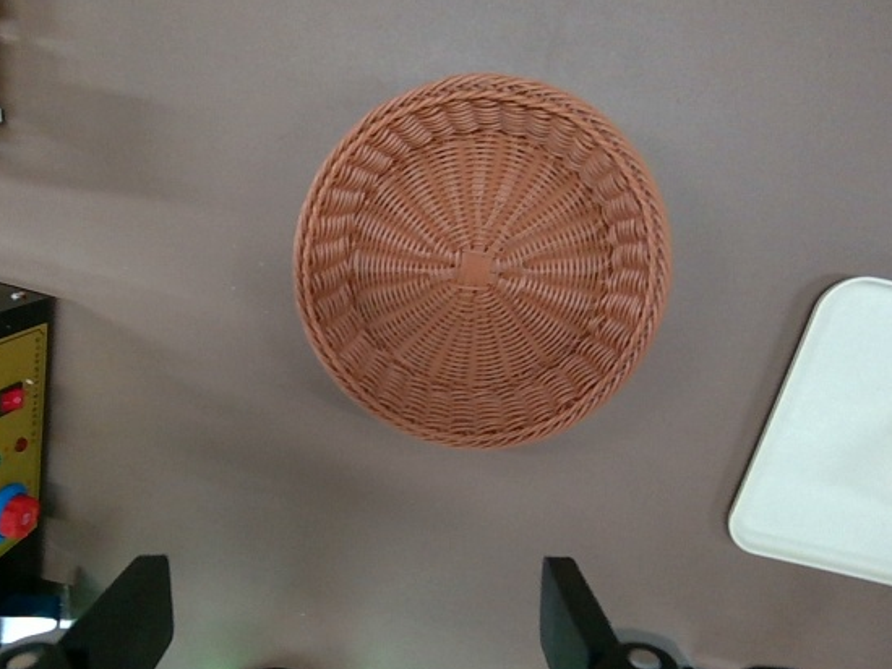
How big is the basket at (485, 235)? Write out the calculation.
Real size: about 28.7 cm
Edges: (295, 261), (669, 261)
Size in the image = 669 - 295 = 374 px
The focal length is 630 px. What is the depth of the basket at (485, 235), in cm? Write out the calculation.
Depth = focal length * real size / size in the image = 630 * 28.7 / 374 = 48.3 cm
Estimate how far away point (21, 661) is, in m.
0.103
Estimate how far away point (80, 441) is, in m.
0.640
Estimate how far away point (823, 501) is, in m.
0.568
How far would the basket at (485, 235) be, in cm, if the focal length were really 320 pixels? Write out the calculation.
Depth = focal length * real size / size in the image = 320 * 28.7 / 374 = 24.6 cm
